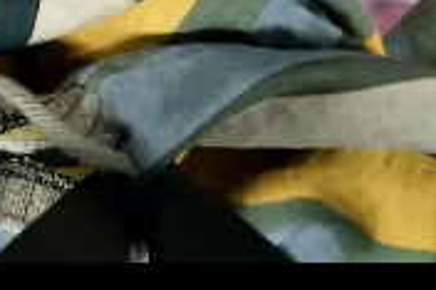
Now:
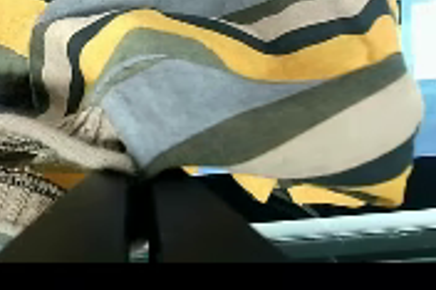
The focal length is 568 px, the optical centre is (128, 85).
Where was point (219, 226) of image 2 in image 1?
on the gripper
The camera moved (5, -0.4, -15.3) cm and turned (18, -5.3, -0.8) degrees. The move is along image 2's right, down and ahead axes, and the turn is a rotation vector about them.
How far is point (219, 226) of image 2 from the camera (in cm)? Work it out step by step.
Match in image 1: it moves with the camera, so can't triangulate
Depth ≈ 10.6 cm
